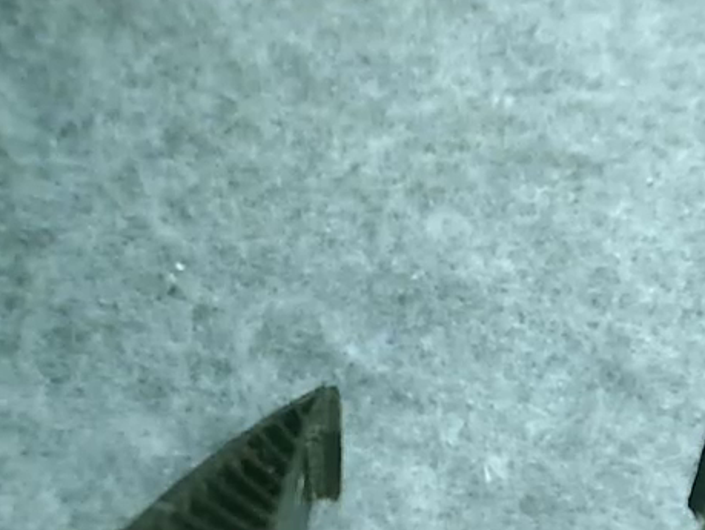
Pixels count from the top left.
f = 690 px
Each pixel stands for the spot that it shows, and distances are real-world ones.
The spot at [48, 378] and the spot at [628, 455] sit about 4.2 inches from each other.
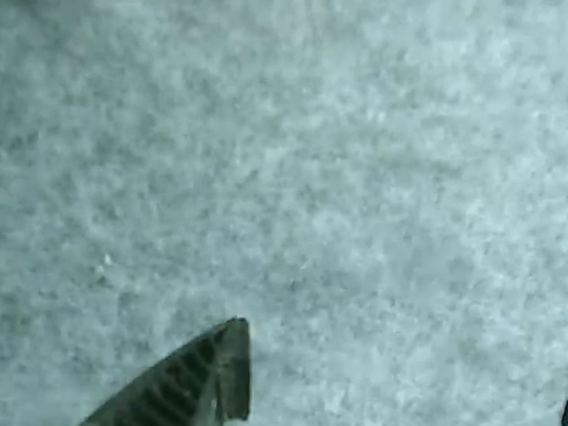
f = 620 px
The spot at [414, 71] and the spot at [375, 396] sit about 2.8 inches from each other.
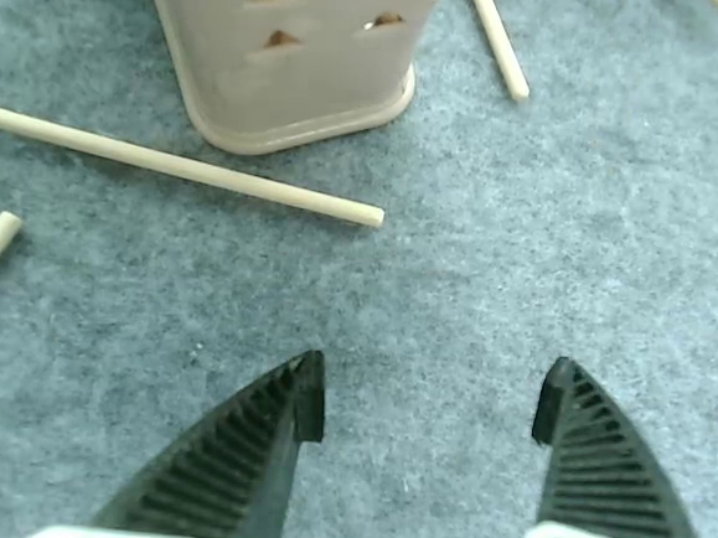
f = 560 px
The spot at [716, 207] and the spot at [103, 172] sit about 7.8 inches from each other.
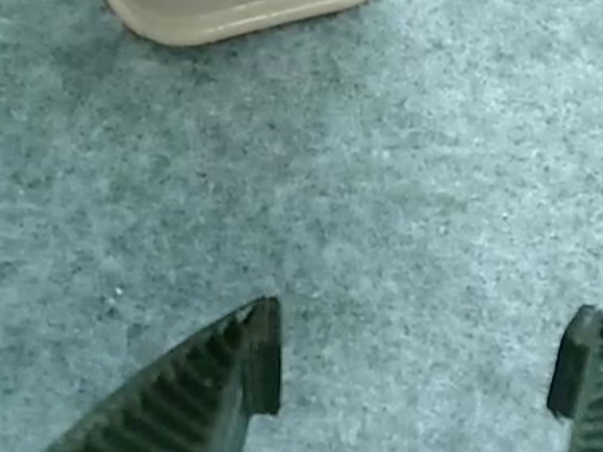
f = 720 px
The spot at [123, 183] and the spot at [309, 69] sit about 2.0 inches from each other.
